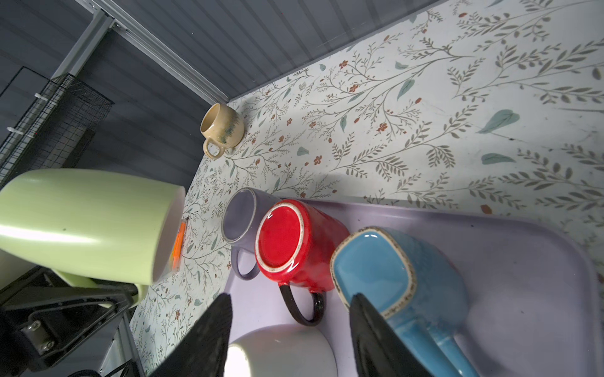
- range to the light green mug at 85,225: 14.7 centimeters
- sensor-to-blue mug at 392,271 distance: 12.4 centimeters
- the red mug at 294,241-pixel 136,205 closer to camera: pixel 136,205
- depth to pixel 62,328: 18.1 centimeters
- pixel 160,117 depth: 69.5 centimeters
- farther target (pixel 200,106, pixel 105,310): pixel 200,106
